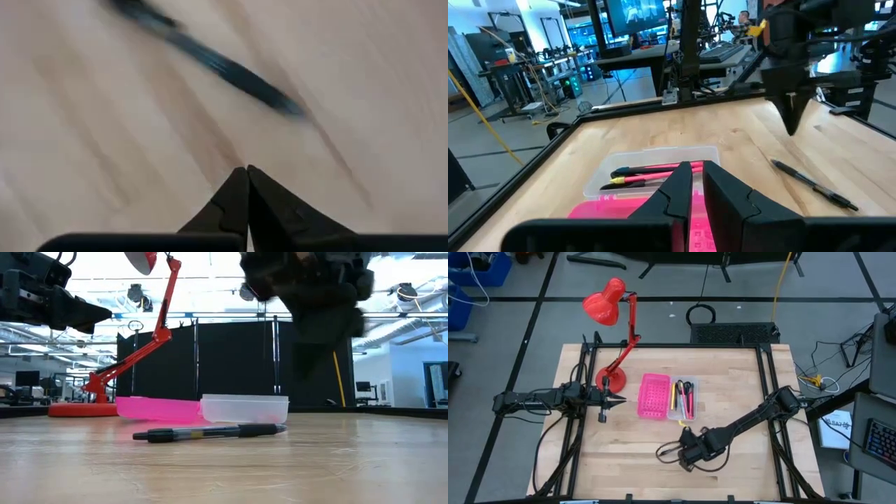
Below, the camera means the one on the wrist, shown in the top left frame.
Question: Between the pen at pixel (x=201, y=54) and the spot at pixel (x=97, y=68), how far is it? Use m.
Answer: 0.064 m

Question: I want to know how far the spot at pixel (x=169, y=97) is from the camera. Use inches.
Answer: 6.1 in

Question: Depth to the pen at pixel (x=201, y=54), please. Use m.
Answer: 0.151 m

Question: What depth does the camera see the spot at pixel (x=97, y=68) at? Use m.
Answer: 0.161 m

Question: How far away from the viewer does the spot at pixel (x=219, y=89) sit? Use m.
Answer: 0.151 m

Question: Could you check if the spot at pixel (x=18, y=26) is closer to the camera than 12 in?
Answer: Yes

